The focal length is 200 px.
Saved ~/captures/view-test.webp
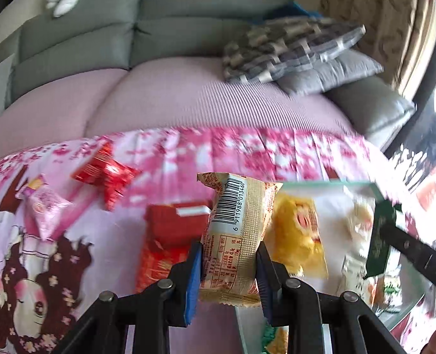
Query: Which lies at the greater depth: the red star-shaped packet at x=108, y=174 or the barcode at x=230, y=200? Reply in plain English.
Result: The red star-shaped packet lies farther out.
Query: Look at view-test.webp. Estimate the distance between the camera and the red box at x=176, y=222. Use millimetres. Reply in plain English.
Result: That's 184 mm.
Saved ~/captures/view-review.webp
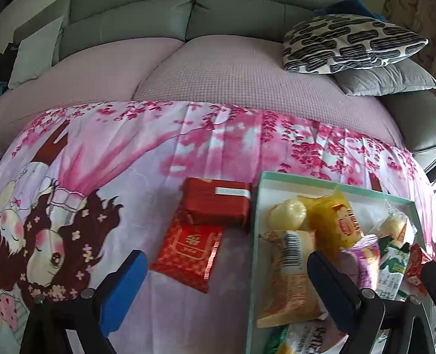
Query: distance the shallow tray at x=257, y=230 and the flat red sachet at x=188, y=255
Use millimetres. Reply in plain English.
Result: Roughly 70 mm in a straight line.
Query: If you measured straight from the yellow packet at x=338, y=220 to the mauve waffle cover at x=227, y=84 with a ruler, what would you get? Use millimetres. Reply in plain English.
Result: My estimate is 336 mm.
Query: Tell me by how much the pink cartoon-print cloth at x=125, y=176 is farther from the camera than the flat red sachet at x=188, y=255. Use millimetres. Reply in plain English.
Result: 64 mm.
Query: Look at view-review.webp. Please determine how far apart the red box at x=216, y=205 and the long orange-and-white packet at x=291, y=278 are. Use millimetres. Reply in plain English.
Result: Somewhere around 96 mm.
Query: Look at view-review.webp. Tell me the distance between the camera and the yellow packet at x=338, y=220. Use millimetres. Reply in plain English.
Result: The depth is 165 mm.
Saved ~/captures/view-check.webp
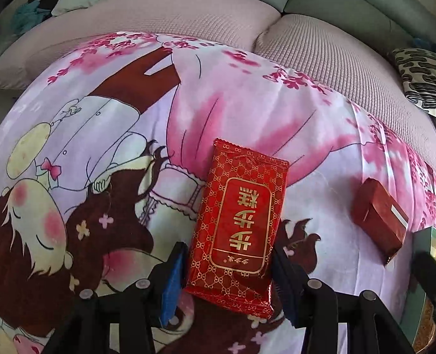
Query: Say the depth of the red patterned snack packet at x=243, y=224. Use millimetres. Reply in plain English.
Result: Roughly 114 mm from the viewpoint.
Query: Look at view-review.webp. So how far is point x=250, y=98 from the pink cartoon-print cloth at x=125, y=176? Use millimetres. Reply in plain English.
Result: Roughly 267 mm in a straight line.
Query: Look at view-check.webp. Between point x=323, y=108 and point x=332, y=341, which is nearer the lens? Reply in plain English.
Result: Point x=332, y=341, I think.
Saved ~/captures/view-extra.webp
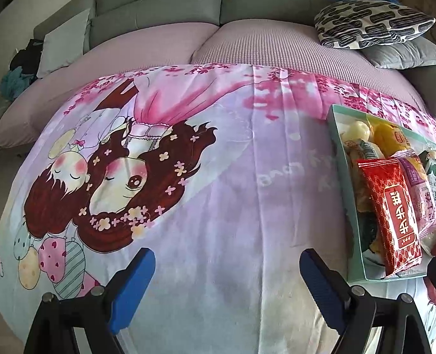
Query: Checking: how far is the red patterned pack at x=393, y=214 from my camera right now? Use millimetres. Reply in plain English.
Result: 121 mm or so.
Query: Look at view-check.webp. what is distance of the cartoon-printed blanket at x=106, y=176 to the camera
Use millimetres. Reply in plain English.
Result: Looks like 125 mm.
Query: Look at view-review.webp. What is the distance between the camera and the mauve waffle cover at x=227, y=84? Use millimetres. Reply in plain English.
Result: Roughly 379 mm from the viewpoint.
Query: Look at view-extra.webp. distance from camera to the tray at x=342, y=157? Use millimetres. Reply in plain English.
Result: 187 mm or so.
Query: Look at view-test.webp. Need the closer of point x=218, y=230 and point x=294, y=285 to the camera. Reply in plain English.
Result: It's point x=294, y=285.
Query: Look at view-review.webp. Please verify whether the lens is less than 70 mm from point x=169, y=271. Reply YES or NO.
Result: NO
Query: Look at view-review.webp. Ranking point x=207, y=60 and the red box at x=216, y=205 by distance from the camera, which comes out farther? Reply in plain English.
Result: Farther: point x=207, y=60
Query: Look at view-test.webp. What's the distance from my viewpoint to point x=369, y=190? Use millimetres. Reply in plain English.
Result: Approximately 277 mm.
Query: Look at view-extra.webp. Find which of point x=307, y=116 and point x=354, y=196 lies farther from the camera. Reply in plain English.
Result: Point x=307, y=116 is further.
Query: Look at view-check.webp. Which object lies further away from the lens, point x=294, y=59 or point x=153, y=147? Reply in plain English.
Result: Point x=294, y=59 is the farther one.
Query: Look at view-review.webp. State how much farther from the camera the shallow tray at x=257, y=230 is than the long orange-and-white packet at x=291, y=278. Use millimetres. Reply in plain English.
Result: 39 mm, approximately.
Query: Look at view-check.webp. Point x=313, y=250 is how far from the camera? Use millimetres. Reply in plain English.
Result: Depth: 122 mm.
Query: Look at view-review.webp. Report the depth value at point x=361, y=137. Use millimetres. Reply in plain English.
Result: Looks like 321 mm.
